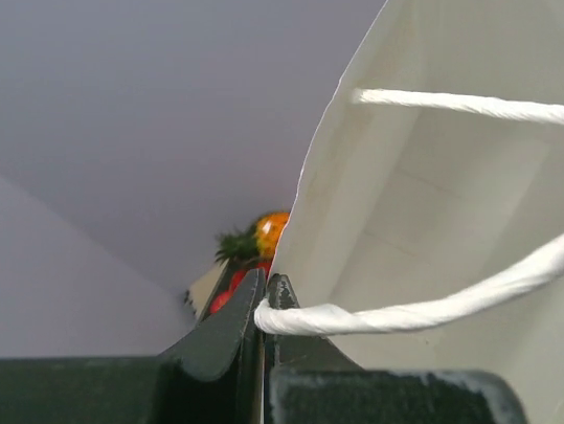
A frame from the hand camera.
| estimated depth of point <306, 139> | 83.6 centimeters |
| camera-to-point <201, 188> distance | 80.3 centimeters |
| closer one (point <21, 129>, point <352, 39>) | point <21, 129> |
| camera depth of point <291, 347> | 8.2 centimeters |
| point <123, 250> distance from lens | 80.5 centimeters |
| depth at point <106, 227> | 76.1 centimeters |
